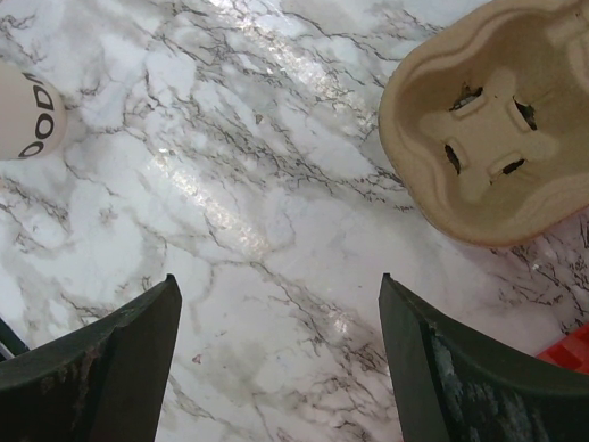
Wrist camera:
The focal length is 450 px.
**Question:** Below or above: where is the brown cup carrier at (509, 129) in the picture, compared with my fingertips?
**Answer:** above

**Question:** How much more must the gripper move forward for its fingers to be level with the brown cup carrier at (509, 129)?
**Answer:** approximately 0.118 m

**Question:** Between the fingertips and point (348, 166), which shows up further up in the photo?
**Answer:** point (348, 166)

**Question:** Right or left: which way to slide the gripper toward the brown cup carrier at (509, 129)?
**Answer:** right

